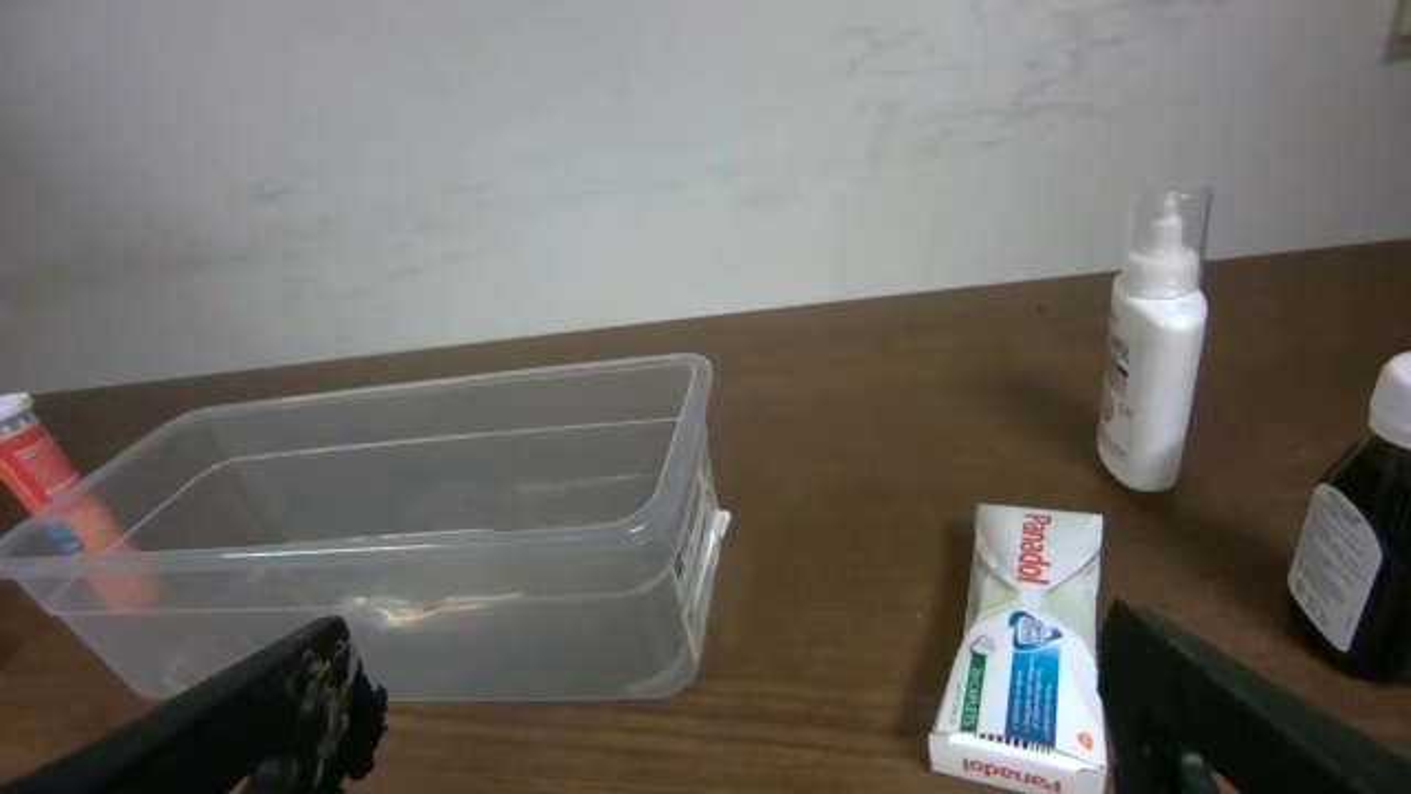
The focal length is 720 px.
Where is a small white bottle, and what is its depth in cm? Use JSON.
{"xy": [1158, 301], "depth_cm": 30.4}
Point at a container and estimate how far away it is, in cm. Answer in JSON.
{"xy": [477, 510], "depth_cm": 40.8}
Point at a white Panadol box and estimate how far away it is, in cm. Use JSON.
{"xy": [1017, 735], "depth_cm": 22.0}
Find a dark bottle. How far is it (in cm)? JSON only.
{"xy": [1350, 576], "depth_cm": 23.6}
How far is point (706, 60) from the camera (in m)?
0.55
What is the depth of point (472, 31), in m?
0.56
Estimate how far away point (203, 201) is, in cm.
67.5
